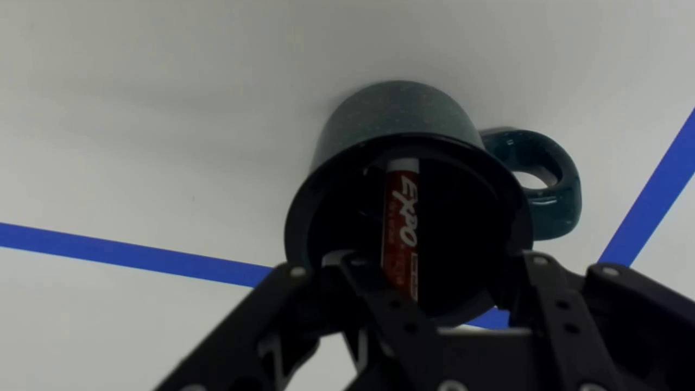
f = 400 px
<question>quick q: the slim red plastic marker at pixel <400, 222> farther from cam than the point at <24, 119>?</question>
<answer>No.</answer>
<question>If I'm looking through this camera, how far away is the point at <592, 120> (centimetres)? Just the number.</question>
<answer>23.1</answer>
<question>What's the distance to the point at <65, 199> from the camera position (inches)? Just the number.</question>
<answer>10.7</answer>
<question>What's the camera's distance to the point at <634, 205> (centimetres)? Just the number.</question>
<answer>26.1</answer>
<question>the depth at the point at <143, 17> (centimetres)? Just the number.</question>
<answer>21.1</answer>
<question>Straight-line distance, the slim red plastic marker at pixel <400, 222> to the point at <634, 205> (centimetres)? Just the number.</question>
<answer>18.0</answer>
